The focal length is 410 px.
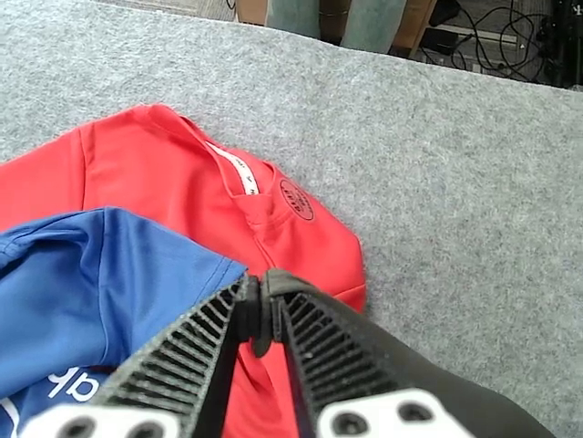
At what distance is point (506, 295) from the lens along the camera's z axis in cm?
27.4

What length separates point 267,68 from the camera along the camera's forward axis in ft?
1.068

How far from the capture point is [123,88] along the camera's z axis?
324 mm

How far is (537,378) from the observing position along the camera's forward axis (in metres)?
0.257

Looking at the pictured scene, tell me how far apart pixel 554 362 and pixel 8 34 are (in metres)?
0.483

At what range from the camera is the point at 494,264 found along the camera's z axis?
28.0 cm

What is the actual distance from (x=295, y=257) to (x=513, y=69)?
1103mm

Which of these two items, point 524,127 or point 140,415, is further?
point 524,127

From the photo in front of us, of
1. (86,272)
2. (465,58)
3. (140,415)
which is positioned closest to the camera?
(140,415)

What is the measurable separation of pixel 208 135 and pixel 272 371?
0.175 m

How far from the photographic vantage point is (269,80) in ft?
1.057

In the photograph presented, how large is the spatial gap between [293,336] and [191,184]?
198 mm

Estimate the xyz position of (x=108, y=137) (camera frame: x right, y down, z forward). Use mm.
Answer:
(-131, -61, 299)

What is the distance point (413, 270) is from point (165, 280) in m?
0.163

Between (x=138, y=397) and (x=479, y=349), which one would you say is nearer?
(x=138, y=397)

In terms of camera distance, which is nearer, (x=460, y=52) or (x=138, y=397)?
(x=138, y=397)

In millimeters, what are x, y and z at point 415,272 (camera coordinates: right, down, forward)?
(85, 35, 281)

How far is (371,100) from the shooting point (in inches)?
12.47

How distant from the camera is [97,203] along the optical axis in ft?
0.926

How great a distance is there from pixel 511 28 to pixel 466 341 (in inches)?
45.25

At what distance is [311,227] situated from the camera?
252 millimetres

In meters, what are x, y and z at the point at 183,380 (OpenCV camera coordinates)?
(-0.023, 0.035, 0.089)

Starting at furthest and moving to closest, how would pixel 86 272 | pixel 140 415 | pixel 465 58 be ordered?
pixel 465 58
pixel 86 272
pixel 140 415
